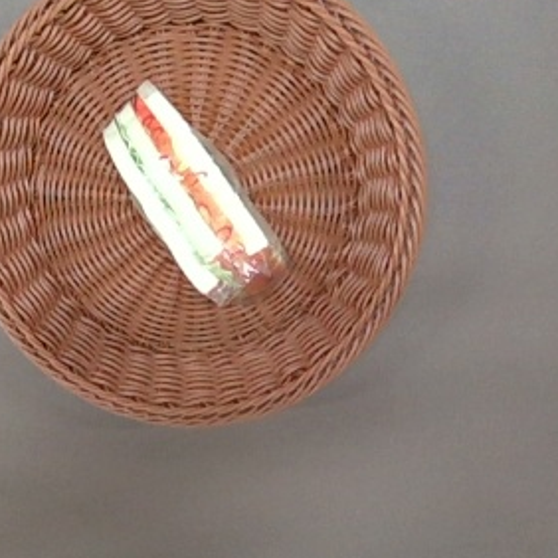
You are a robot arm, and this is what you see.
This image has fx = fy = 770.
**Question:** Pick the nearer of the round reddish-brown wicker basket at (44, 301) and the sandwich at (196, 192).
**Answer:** sandwich

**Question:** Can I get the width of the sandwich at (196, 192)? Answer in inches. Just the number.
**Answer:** 2.1

